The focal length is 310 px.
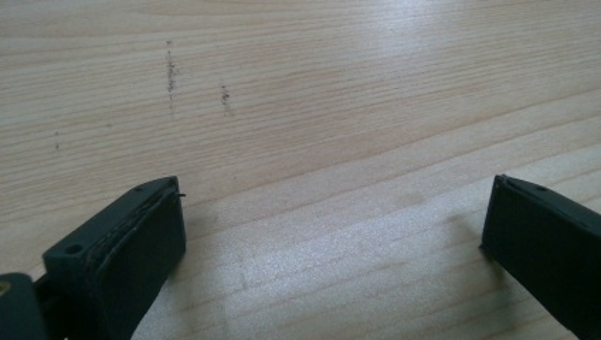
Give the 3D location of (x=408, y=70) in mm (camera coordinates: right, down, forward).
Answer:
(45, -42, 128)

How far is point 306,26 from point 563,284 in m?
0.13

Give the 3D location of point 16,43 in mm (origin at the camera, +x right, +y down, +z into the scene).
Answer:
(-128, -57, 137)

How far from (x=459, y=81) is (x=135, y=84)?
133 mm

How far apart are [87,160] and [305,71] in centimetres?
8.9

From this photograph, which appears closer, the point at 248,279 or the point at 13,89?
the point at 248,279

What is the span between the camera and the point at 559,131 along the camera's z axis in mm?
113

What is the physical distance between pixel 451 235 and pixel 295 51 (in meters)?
0.10

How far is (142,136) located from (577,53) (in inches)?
7.17

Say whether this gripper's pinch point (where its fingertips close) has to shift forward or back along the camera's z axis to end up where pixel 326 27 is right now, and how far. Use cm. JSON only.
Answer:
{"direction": "forward", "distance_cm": 2.6}

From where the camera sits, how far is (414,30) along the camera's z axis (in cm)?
13.8

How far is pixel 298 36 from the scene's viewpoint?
0.14 meters

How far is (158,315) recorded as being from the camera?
8.8cm

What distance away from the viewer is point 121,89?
12.5 centimetres

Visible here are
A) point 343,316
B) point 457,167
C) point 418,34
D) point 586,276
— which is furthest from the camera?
point 418,34

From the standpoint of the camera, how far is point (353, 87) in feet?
0.41

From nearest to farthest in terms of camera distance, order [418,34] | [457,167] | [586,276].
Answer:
[586,276] < [457,167] < [418,34]

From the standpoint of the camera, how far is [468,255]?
9.4 cm

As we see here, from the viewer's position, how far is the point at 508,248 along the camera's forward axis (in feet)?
0.25

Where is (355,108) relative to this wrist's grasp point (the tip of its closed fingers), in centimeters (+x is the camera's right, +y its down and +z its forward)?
(1.1, -3.1, 0.6)

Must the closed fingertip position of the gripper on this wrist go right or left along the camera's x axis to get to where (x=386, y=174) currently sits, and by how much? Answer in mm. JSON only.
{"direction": "right", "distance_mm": 20}

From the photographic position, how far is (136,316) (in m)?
0.07

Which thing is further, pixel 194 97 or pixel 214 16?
pixel 214 16

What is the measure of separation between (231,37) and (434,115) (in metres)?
0.09

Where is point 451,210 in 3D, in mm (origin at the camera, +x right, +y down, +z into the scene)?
(49, 13, 101)

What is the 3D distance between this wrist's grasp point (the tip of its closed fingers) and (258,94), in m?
0.05

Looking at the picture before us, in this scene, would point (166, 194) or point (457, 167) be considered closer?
point (166, 194)
